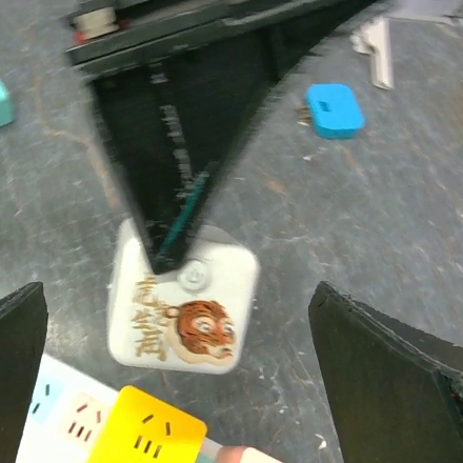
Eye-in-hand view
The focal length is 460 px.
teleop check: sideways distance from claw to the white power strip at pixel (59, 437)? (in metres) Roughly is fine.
0.08 m left, approximately.
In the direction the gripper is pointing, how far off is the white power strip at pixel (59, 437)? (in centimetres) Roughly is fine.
Estimated 1 cm.
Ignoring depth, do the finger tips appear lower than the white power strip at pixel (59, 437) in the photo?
No.
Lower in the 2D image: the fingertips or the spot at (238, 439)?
In the 2D image, the spot at (238, 439) appears lower than the fingertips.
